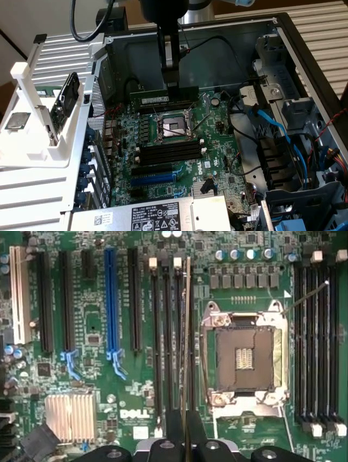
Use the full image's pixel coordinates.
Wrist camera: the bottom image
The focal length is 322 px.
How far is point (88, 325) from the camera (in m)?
0.294
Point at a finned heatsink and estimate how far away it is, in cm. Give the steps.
Position in the image: (70, 416)
Edges: (45, 416), (95, 416)
Apparent size = 95 − 45 = 50 px
Real size ≈ 4.7 cm
Depth = focal length × real size / apparent size = 322 × 4.7 / 50 = 30.3 cm
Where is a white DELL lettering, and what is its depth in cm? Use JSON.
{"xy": [135, 412], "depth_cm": 29.6}
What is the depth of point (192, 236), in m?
0.285
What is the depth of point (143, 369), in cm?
29.4
